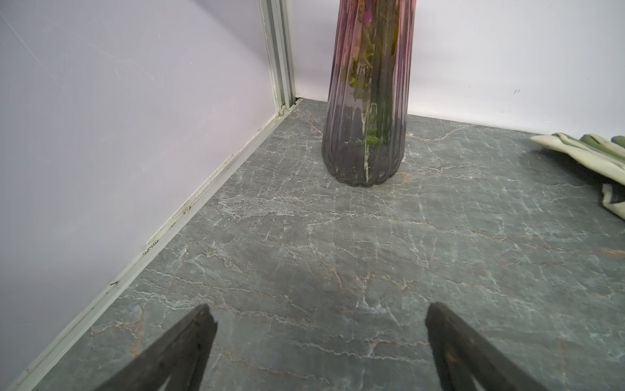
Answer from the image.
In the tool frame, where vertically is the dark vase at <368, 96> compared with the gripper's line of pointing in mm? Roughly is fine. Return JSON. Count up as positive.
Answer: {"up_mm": 69}
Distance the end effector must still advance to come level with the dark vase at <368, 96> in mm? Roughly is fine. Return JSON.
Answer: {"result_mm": 176}
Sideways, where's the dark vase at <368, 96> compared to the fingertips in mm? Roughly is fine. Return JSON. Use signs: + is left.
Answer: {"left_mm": -53}
